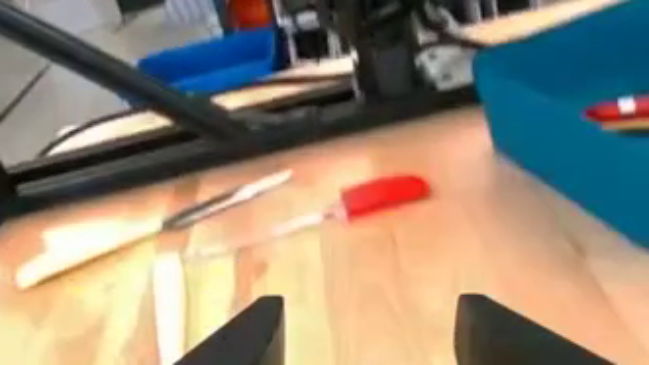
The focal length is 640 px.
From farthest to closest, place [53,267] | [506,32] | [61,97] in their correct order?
1. [61,97]
2. [506,32]
3. [53,267]

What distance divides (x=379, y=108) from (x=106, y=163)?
241 mm

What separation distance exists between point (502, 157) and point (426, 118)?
94 millimetres

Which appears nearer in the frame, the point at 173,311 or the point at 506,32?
the point at 173,311

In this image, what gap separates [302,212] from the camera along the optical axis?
450 millimetres

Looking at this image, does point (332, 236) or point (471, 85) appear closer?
point (332, 236)

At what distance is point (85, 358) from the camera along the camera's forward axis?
0.367 meters

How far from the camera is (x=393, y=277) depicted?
1.211ft

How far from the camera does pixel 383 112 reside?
527 millimetres

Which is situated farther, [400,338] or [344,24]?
[344,24]

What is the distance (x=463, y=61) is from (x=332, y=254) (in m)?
0.234

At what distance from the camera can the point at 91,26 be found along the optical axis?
14.152ft

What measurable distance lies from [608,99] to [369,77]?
0.183m

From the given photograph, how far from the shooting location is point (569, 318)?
0.313 metres

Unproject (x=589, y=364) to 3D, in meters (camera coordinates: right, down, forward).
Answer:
(0.032, 0.022, 0.077)

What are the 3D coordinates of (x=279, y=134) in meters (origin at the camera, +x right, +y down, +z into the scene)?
(-0.038, -0.040, 0.530)

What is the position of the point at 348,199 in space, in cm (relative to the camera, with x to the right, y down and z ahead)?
(1.6, 1.2, 44.6)

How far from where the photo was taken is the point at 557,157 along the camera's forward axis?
380 millimetres

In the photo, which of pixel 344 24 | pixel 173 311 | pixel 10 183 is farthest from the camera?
pixel 10 183

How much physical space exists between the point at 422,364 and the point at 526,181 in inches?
6.53

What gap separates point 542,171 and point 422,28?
17.7cm

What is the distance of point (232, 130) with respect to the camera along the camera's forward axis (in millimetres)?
526

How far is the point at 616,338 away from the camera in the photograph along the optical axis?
0.972ft
